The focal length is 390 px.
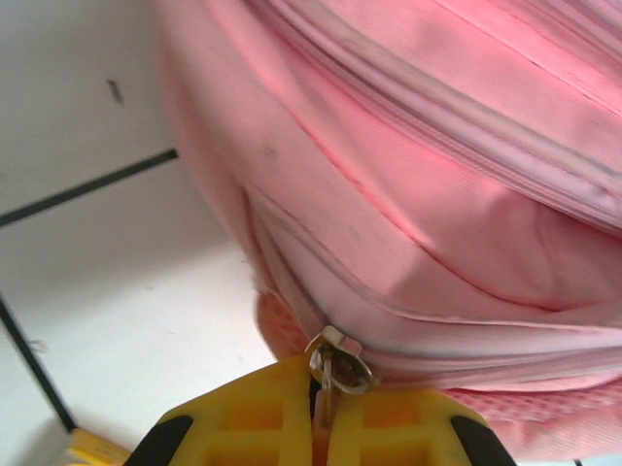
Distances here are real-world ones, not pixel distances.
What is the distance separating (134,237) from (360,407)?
0.358 feet

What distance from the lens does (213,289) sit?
0.152 m

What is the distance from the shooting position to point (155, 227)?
145 mm

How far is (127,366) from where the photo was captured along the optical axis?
14.3 centimetres

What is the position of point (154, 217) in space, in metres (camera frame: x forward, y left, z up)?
(0.145, 0.059, 0.007)

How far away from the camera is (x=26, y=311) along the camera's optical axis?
0.435ft

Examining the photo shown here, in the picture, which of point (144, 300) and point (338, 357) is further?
point (144, 300)

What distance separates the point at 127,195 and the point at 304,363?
0.324 ft

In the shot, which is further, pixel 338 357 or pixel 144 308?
pixel 144 308

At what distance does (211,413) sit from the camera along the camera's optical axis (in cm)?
6.4

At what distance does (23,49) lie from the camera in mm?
132

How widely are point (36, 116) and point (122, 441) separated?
0.399 feet

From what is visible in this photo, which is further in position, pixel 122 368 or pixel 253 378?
pixel 122 368

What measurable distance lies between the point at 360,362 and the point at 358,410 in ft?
0.039

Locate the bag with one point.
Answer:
(418,194)

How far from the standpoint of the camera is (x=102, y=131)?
0.457 ft

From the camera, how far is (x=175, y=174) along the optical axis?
14.8 centimetres

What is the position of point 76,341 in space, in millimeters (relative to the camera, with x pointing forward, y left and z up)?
(137, 84, -38)
